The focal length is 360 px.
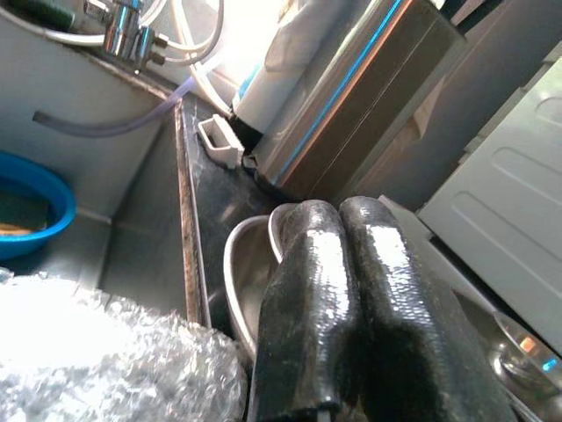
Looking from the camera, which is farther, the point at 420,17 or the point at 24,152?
the point at 24,152

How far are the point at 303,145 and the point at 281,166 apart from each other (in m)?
0.031

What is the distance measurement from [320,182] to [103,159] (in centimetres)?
31.0

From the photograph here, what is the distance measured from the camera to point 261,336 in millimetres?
64

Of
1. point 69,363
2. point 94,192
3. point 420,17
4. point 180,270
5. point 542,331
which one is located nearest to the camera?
point 69,363

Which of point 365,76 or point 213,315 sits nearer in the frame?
point 213,315

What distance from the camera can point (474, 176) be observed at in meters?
0.524

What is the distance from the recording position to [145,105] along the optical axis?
0.465m

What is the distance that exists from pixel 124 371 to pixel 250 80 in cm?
40.3

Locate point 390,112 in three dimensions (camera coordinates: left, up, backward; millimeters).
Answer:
(-108, 94, -359)

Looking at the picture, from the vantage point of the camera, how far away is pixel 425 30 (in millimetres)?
323

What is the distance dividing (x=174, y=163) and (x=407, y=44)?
0.243 m

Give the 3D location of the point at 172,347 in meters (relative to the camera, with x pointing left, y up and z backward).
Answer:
(0.032, -0.042, -0.103)

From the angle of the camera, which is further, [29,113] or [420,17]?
[29,113]

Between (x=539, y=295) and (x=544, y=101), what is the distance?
0.254 metres

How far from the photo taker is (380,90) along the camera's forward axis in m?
0.345

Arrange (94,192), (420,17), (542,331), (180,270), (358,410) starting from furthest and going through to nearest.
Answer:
(94,192)
(542,331)
(420,17)
(180,270)
(358,410)

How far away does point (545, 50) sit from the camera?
51.8 cm

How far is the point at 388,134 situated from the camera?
370 mm

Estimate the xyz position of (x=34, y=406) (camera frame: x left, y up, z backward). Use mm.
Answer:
(51, -41, -73)

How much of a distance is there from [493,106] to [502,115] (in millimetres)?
24

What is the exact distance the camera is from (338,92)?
34.2 cm

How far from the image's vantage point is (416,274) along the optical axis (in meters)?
0.062
